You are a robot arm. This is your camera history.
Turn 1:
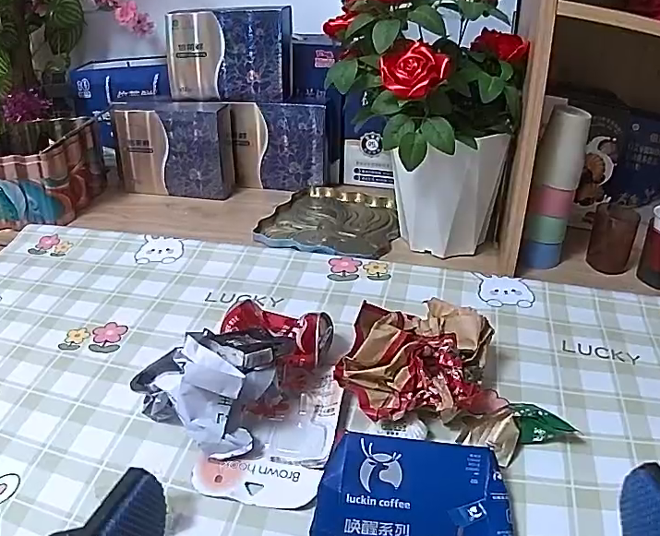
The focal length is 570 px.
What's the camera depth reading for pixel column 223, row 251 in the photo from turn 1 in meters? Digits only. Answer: 0.765
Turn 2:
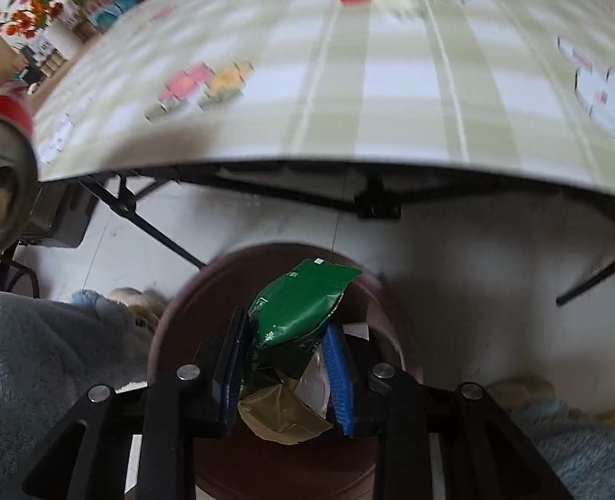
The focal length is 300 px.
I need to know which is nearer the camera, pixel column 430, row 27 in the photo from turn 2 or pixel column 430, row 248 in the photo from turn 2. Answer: pixel column 430, row 27 in the photo from turn 2
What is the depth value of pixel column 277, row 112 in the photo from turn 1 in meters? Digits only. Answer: 0.938
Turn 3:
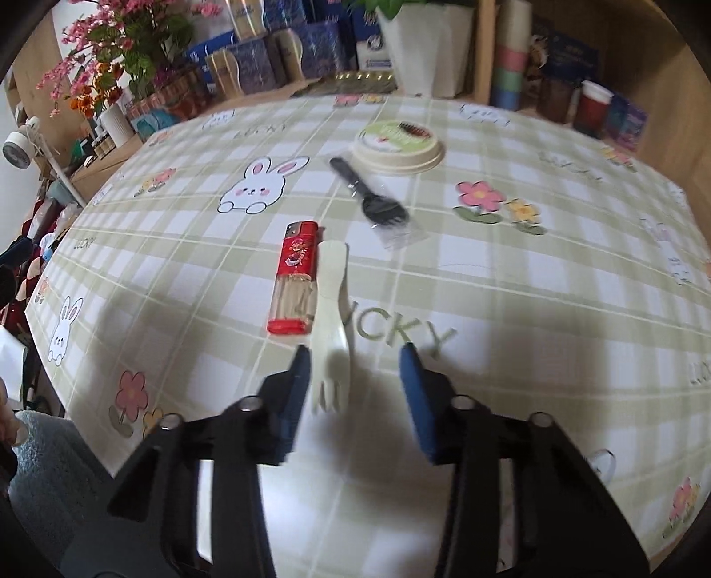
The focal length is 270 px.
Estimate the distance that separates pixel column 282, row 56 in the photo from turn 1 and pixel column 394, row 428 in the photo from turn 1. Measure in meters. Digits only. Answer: 0.655
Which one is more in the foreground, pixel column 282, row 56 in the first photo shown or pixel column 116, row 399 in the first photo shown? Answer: pixel column 116, row 399 in the first photo shown
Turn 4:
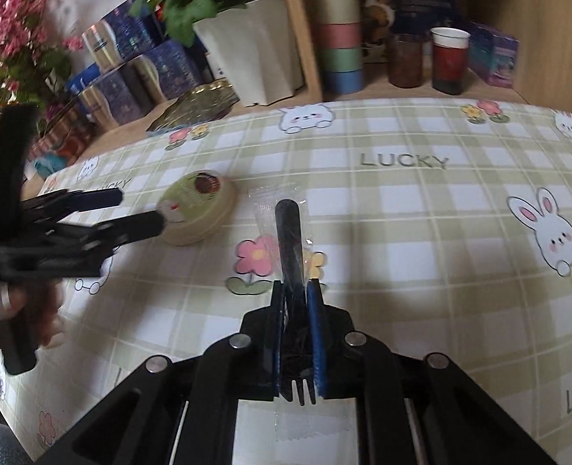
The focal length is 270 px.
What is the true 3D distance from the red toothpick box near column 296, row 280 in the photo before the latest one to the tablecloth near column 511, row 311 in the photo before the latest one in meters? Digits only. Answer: 0.135
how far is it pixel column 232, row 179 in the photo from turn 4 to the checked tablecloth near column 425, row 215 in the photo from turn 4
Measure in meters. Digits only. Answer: 0.195
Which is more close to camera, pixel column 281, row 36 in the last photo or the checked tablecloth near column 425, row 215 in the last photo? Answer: checked tablecloth near column 425, row 215 in the last photo
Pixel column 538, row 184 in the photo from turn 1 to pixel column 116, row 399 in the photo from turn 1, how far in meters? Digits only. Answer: 0.582
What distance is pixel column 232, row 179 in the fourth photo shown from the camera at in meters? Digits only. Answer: 0.281
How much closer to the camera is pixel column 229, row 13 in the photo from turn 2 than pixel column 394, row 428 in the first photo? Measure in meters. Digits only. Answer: 0.255
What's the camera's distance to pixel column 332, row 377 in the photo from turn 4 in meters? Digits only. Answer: 0.068
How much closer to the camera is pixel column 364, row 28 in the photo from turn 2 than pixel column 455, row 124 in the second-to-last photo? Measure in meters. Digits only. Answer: 0.142
